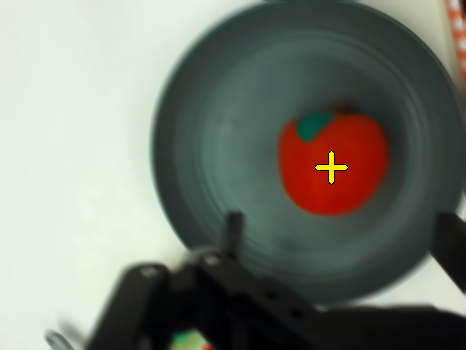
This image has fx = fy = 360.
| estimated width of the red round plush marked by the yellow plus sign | 3.2 inches |
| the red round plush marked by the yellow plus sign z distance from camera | 9.6 inches |
